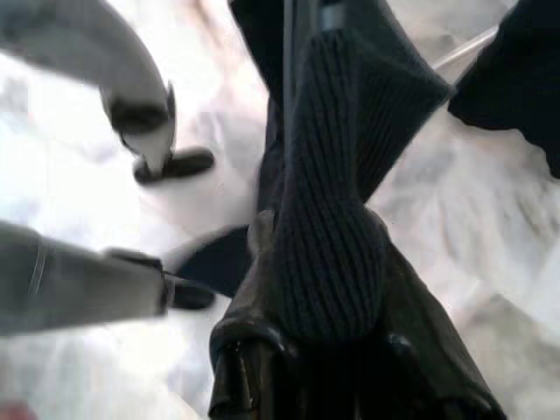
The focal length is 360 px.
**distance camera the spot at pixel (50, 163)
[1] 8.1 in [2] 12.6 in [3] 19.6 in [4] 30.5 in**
4

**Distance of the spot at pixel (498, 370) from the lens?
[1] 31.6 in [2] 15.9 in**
1

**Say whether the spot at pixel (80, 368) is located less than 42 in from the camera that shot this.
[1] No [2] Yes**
2

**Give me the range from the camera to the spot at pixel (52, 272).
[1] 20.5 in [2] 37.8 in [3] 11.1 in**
3

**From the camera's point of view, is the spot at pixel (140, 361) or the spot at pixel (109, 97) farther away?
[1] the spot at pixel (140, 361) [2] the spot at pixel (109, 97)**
1

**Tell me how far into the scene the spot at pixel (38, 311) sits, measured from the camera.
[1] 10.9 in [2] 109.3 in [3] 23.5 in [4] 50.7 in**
1

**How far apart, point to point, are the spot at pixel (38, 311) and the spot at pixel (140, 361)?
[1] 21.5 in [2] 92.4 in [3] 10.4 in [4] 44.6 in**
1

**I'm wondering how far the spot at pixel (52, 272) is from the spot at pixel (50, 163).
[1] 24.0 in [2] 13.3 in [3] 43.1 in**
1

